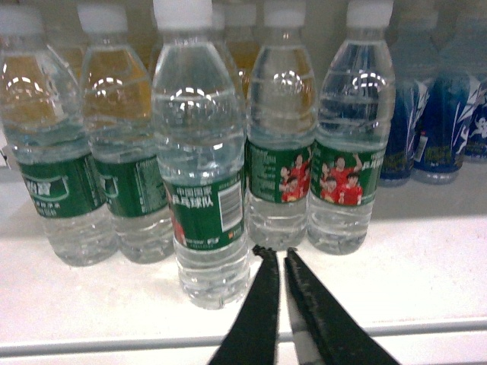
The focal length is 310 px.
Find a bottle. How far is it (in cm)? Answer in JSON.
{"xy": [358, 95], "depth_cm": 23.8}
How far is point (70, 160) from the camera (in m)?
0.25
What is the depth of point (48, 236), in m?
0.29
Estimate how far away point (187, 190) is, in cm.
18.8
